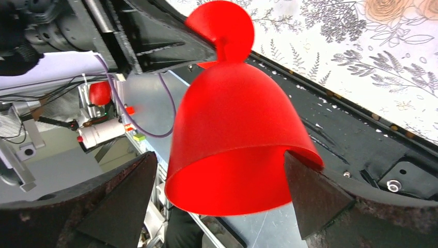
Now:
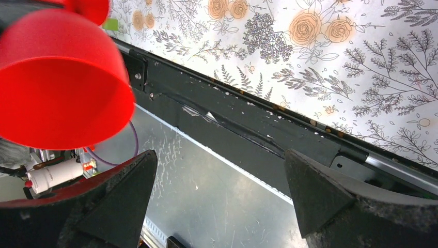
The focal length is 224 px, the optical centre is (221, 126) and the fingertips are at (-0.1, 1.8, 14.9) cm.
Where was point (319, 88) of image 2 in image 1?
[394, 78]
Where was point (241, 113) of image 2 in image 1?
[288, 96]
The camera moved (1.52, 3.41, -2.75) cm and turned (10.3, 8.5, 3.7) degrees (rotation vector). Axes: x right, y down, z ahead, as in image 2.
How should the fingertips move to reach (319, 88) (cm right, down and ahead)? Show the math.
Same point in image 1: (394, 78)
Lens distortion: small
Without the rotation = (394, 78) rotated by (-10.3, -8.5, -3.7) degrees = (341, 113)
Shift in y = 113 - 88 = 25 px
Pixels from centre = 113 - 126 = -13 px
Depth = (focal length * move down - pixels from centre * move ahead) / shift = (224 * 3.41 - (-13) * (-2.75)) / 25 = (763.84 - 35.75) / 25 = 728.09 / 25 = 29.1 cm
Right of the camera: about 12.9 cm
Down from the camera: about -5.0 cm
Offset = (right, down, depth) - fingertips = (12.9, -5.0, 29.1) - (-0.1, 1.8, 14.9) = (13.0, -6.8, 14.2) cm
Is that point where the fingertips would close? no
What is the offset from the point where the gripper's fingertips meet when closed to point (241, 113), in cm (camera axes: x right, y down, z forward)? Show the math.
Same point in image 1: (288, 96)
Lens distortion: small
Without the rotation = (288, 96) rotated by (-10.3, -8.5, -3.7) degrees = (252, 134)
Shift in y = 134 - 113 = 21 px
Pixels from centre = 134 - 126 = 8 px
Depth = (focal length * move down - pixels from centre * move ahead) / shift = (224 * 3.41 - 8 * (-2.75)) / 21 = (763.84 - (-22)) / 21 = 785.84 / 21 = 37.4 cm
Right of the camera = (x - centre x) * depth / focal length = (241 - 221) * 37.4 / 224 = 3.3 cm
Down from the camera = (y - centre y) * depth / focal length = (113 - 126) * 37.4 / 224 = -2.2 cm
Offset = (right, down, depth) - fingertips = (3.3, -2.2, 37.4) - (-0.1, 1.8, 14.9) = (3.4, -4.0, 22.5) cm
Is that point where the fingertips would close? no
